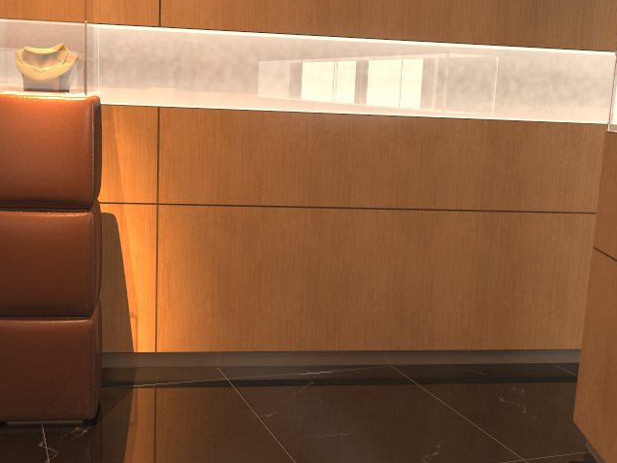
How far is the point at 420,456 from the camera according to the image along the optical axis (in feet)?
12.4

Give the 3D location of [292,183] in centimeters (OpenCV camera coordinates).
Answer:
(-9, -26, 472)

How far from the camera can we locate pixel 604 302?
3.68m

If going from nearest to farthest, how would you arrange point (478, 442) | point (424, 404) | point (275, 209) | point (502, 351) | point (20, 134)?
1. point (20, 134)
2. point (478, 442)
3. point (424, 404)
4. point (275, 209)
5. point (502, 351)

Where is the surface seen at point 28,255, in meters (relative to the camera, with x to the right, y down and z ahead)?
(-1.22, 0.11, 3.74)

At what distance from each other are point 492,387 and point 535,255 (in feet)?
2.75

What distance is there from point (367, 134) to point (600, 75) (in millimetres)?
1391

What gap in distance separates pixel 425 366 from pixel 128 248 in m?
1.85

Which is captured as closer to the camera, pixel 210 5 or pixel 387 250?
pixel 210 5

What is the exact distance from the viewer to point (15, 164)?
12.0 feet

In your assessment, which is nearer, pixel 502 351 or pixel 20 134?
pixel 20 134

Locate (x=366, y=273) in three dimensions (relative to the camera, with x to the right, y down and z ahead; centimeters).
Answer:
(33, 24, 488)

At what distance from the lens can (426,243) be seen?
4.91 meters

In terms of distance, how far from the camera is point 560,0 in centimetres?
481

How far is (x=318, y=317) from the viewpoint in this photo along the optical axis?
16.0ft

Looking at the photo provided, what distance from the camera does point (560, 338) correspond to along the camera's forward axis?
16.9 ft

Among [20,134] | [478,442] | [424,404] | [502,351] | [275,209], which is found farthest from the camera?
[502,351]

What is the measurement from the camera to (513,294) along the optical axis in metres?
5.06

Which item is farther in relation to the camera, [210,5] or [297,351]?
[297,351]

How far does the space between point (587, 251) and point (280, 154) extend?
1918 mm

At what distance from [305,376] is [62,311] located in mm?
1519

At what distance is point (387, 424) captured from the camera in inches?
163

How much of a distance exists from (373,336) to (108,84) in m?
2.02
